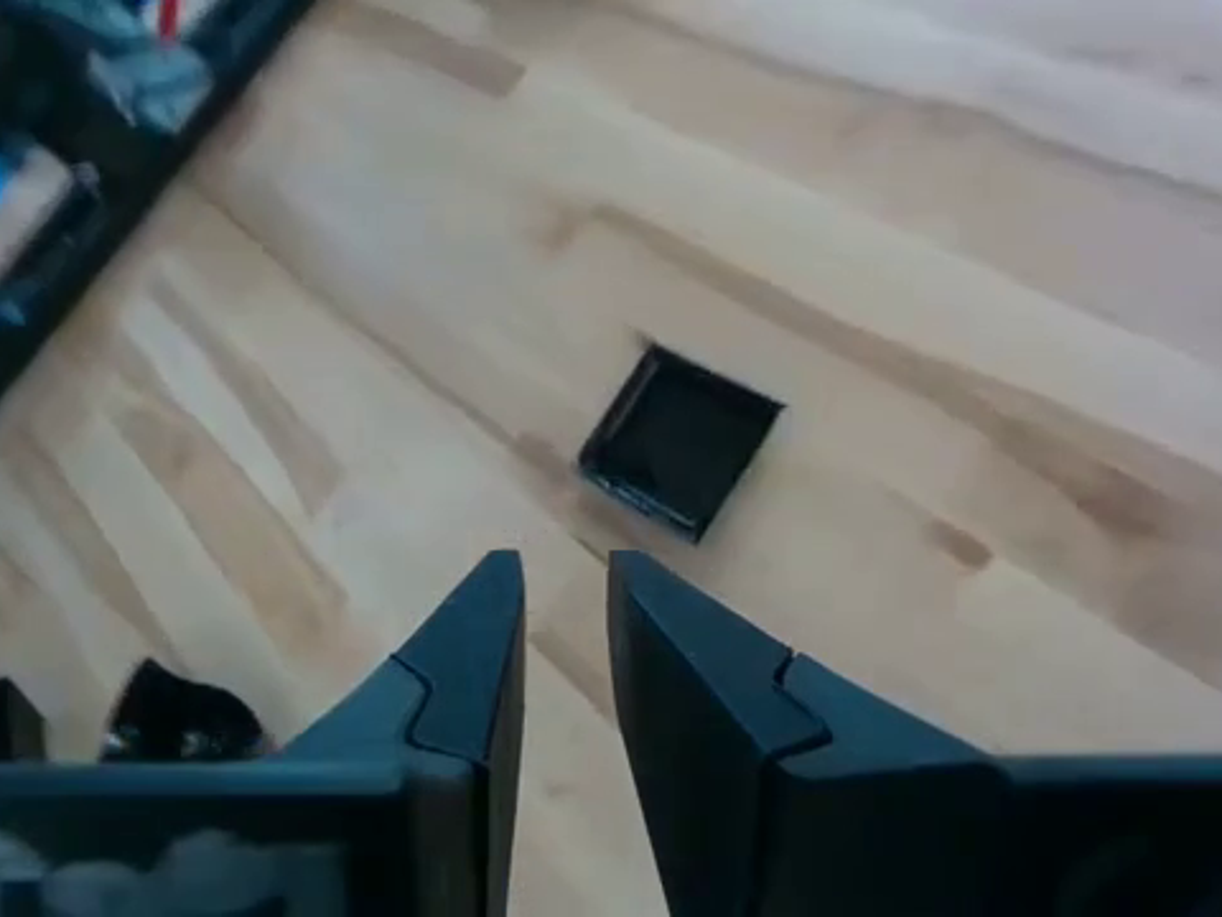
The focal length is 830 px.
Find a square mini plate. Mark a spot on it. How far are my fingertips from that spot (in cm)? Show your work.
Where the fingertips would meet: at (585, 593), depth ≈ 10.9 cm
Square mini plate: at (673, 444), depth ≈ 33.1 cm
Ahead = object depth - fingertip depth = 33.1 - 10.9 = 22.2 cm
Right of the fingertips ≈ 5.7 cm
Down from the fingertips ≈ -2.2 cm
Total distance = sqrt(ahead^2 + right^2 + down^2) = sqrt(22.2^2 + 5.7^2 + (-2.2)^2) = 23.0 cm
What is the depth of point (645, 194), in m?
0.386
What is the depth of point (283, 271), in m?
0.482
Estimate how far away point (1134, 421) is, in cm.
26.8
